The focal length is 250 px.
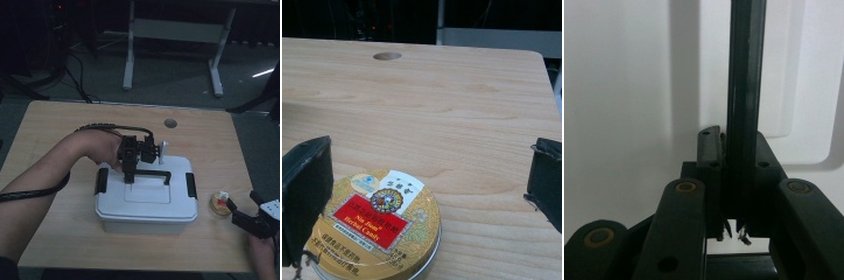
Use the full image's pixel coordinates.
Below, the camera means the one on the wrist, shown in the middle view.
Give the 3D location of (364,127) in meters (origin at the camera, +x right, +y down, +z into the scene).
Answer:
(-0.057, -0.012, 0.245)

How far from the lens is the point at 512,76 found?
0.35 meters

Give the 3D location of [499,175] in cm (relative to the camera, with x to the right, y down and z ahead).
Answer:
(5.7, 2.6, 19.2)

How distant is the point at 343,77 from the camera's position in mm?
355

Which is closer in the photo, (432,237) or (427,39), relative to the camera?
(432,237)

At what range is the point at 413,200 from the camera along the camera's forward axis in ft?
0.46

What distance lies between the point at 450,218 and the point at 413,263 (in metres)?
0.05

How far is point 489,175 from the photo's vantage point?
0.19 metres

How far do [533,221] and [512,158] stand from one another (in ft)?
0.20

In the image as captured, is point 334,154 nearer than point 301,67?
Yes

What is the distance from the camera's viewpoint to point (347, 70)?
375 millimetres

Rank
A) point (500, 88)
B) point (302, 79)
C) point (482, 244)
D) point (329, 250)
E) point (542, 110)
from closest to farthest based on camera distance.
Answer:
point (329, 250), point (482, 244), point (542, 110), point (500, 88), point (302, 79)

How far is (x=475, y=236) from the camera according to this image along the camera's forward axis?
14.9 cm

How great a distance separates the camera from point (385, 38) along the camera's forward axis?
68.81 inches

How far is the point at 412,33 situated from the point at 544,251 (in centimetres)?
180.7

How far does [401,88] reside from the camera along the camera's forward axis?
0.32 meters

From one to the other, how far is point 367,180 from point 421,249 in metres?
0.06

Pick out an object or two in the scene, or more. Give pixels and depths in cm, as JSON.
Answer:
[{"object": "candy tin", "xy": [376, 224], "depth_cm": 12.7}]
